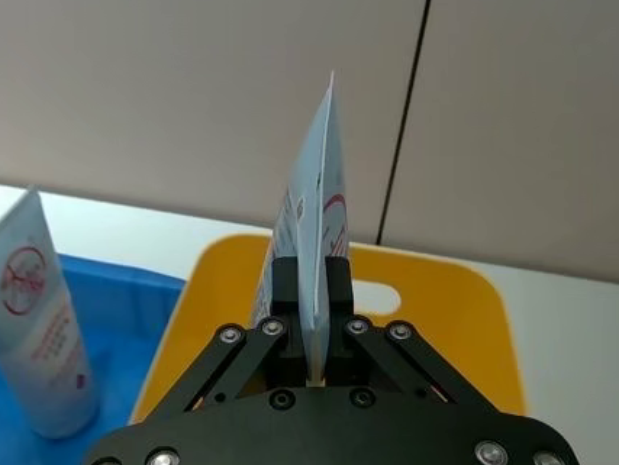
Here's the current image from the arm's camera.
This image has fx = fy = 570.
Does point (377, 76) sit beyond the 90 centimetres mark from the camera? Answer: no
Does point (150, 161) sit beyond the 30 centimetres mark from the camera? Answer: yes
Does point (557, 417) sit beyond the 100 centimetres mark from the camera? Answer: no
